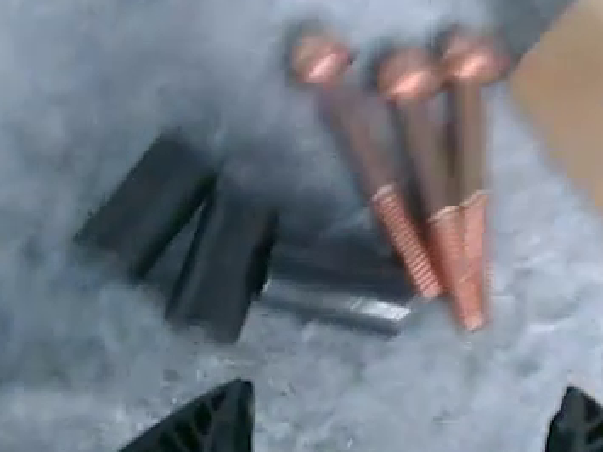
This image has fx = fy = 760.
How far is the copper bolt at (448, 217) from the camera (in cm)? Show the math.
True size ~ 7.4 cm
Endpoints: (400, 49), (479, 325)
Size in the image = sqrt((479 - 400)**2 + (325 - 49)**2) = 287 px
Depth = focal length * true size / size in the image = 760 * 7.4 / 287 = 19.6 cm
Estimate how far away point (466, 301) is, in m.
0.186
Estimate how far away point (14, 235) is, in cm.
18.2
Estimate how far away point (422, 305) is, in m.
0.194
